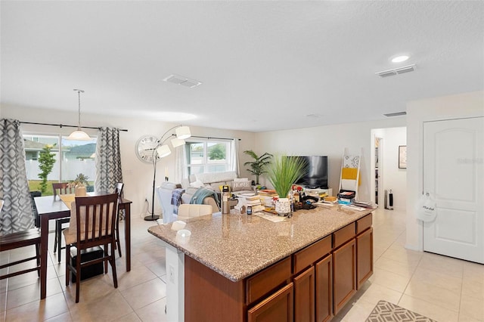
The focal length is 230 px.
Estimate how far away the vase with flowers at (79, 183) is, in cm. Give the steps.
Endpoints: (80, 172), (80, 195)
Real size ~ 33.2 cm
Apparent size = 195 - 172 = 23 px
Depth = focal length * real size / apparent size = 230 * 33.2 / 23 = 332.0 cm
